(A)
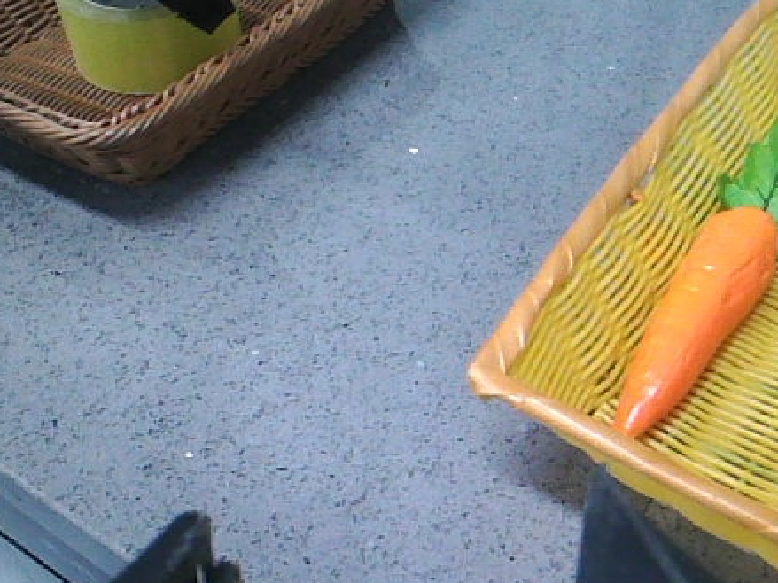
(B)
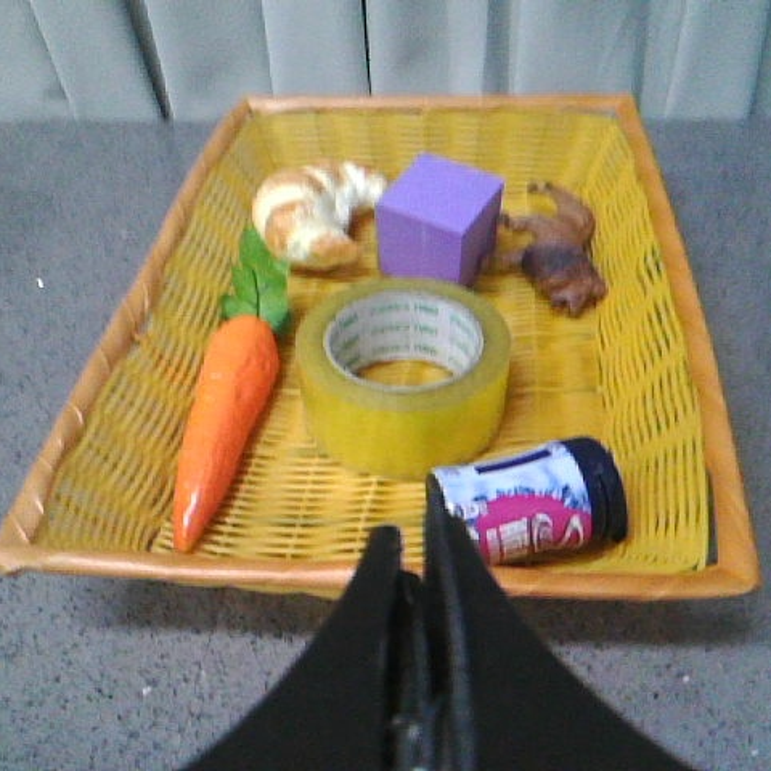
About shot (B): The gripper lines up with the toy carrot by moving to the left.
